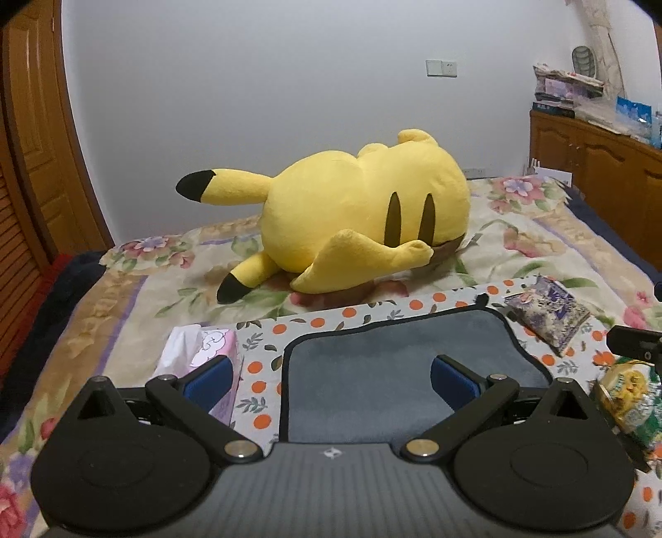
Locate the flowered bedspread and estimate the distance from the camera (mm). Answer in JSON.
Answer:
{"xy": [538, 232], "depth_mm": 627}

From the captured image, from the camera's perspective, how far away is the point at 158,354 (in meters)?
0.45

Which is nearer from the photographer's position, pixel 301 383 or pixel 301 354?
pixel 301 383

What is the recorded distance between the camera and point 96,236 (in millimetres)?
1334

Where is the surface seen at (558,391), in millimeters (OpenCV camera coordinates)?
(71, 33, 74)

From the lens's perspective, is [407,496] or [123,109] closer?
[407,496]

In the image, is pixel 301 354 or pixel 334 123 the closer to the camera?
pixel 301 354

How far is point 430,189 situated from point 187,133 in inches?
53.35

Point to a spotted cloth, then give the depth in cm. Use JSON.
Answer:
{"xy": [369, 306], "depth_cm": 46.6}

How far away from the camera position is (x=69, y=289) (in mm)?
523

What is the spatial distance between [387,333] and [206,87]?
57.39 inches

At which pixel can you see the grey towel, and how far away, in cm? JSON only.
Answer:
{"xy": [397, 373], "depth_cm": 34.0}

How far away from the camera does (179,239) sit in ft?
2.55

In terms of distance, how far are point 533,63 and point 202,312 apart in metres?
2.04

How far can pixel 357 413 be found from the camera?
0.977ft

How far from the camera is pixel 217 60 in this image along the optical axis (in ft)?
3.60

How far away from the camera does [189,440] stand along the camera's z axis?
58 millimetres

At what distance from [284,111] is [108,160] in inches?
40.49

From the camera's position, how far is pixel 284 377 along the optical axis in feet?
1.18

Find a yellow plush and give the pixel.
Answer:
[356,224]

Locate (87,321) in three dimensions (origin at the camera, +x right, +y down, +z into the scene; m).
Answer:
(-0.503, 0.071, 0.474)
